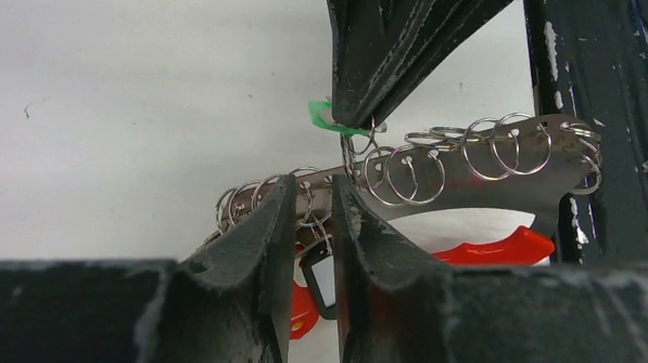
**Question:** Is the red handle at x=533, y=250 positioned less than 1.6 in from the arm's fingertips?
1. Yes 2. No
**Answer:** 2. No

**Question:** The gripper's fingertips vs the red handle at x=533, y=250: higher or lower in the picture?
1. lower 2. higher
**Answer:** 2. higher

